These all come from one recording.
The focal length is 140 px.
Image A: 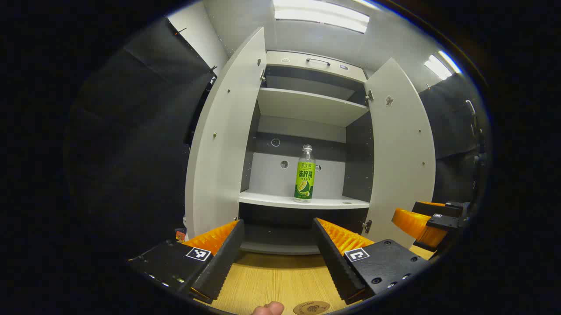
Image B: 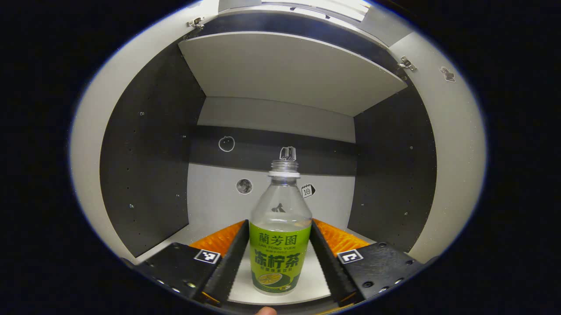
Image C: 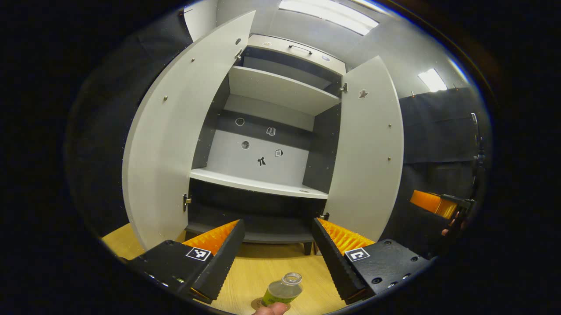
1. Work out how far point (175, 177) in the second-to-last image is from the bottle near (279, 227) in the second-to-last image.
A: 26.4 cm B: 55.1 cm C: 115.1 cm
A
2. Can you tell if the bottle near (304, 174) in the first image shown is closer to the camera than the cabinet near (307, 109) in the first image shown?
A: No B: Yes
B
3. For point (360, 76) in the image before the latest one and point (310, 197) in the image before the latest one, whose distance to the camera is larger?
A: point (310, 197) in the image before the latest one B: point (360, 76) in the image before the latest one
A
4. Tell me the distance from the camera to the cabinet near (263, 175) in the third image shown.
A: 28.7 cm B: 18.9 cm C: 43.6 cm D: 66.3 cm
D
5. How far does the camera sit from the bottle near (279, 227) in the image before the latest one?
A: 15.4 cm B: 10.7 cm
B
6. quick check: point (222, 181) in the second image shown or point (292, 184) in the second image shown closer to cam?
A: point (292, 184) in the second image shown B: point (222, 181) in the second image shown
A
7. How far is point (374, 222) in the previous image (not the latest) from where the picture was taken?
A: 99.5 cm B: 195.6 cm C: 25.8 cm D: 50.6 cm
C
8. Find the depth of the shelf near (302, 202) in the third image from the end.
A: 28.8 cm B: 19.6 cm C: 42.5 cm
C
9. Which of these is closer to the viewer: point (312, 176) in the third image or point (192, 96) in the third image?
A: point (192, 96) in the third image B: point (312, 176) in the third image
A
